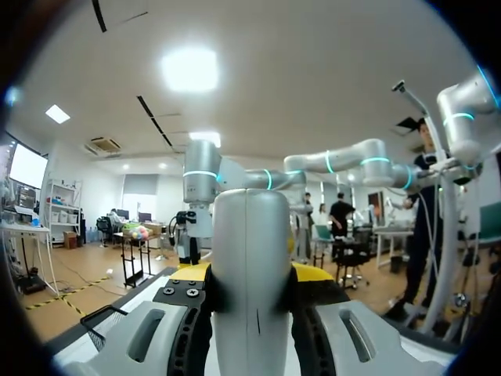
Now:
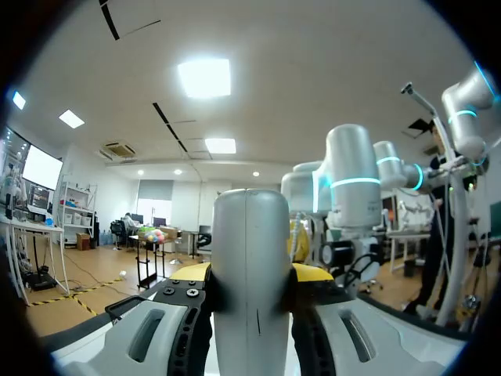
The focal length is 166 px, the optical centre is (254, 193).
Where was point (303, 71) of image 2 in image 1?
[291, 66]
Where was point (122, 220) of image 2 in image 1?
[108, 216]
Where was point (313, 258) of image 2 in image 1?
[298, 254]
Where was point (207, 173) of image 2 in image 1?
hidden
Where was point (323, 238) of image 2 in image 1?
[308, 234]
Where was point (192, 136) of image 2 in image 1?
[176, 130]
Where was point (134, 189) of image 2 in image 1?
[119, 184]
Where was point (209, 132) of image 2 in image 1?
[194, 126]
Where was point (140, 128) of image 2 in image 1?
[125, 122]
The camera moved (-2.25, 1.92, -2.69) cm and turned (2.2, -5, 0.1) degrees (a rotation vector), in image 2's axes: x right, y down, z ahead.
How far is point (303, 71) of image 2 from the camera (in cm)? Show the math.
Same point in image 1: (291, 66)
Lens distortion: too large to triangulate
Estimated depth ≈ 148.4 cm
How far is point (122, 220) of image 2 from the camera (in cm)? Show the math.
Same point in image 1: (108, 216)
Lens distortion: too large to triangulate
Estimated depth ≈ 368.4 cm
